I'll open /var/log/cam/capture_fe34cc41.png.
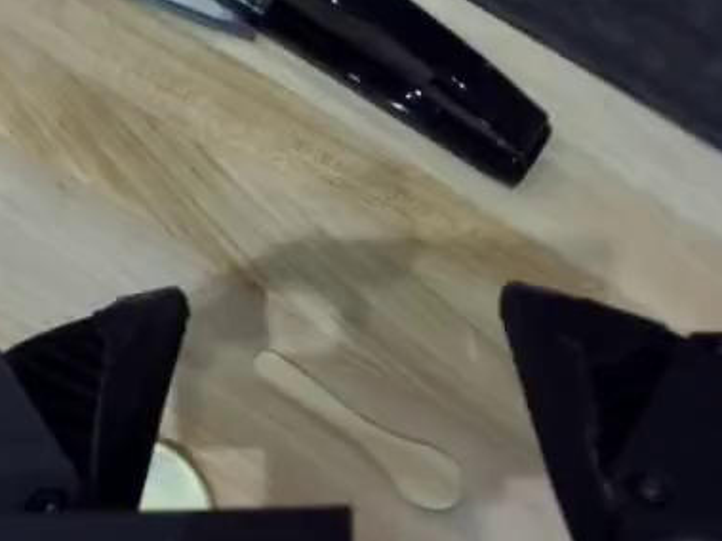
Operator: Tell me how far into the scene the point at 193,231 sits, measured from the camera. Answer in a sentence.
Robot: The camera sees the point at 193,231 at a depth of 325 millimeters.
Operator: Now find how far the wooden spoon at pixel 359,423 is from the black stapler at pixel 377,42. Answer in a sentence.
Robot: From the black stapler at pixel 377,42 to the wooden spoon at pixel 359,423 it is 171 millimeters.
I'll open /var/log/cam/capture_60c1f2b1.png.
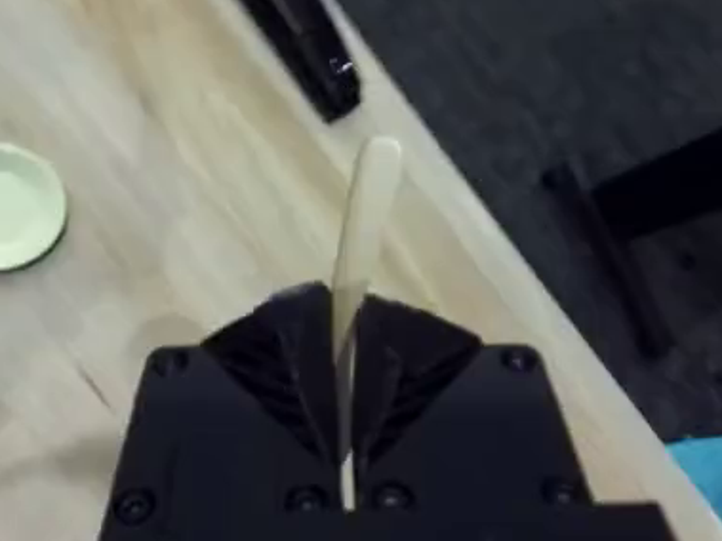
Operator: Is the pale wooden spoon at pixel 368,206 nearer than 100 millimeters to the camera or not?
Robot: Nope.
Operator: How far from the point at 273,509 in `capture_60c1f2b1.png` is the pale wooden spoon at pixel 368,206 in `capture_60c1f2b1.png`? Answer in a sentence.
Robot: The 3D distance between the pale wooden spoon at pixel 368,206 in `capture_60c1f2b1.png` and the point at 273,509 in `capture_60c1f2b1.png` comes to 85 millimeters.
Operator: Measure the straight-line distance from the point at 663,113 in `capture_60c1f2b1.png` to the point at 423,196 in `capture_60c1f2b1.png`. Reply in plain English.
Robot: Straight-line distance, the point at 663,113 in `capture_60c1f2b1.png` to the point at 423,196 in `capture_60c1f2b1.png`: 1671 millimeters.
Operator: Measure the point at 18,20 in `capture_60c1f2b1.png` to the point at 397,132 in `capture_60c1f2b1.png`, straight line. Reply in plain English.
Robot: Straight-line distance, the point at 18,20 in `capture_60c1f2b1.png` to the point at 397,132 in `capture_60c1f2b1.png`: 280 millimeters.
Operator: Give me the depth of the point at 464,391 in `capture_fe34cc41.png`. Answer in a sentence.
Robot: The point at 464,391 in `capture_fe34cc41.png` is at a depth of 329 millimeters.
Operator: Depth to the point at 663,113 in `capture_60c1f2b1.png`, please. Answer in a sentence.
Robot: The scene depth at the point at 663,113 in `capture_60c1f2b1.png` is 1965 millimeters.
